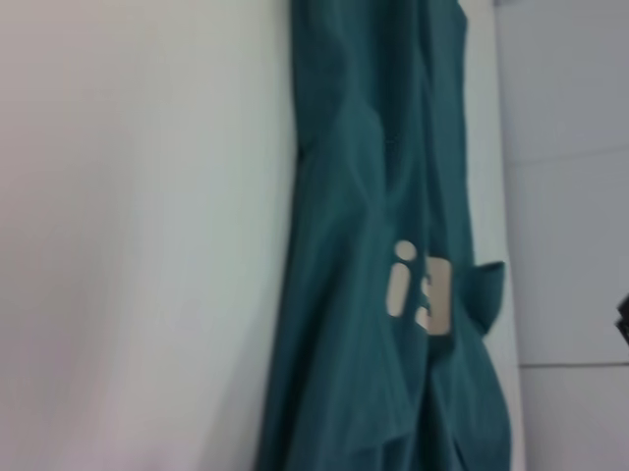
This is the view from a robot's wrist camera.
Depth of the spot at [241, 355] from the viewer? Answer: It's roughly 221mm from the lens.
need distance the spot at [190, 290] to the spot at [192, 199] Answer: My estimate is 31mm.
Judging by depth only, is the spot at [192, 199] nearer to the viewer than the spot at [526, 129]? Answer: Yes
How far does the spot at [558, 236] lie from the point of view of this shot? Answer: It's 1073mm away.
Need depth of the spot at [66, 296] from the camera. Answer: About 151mm.
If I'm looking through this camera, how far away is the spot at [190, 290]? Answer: About 197mm.
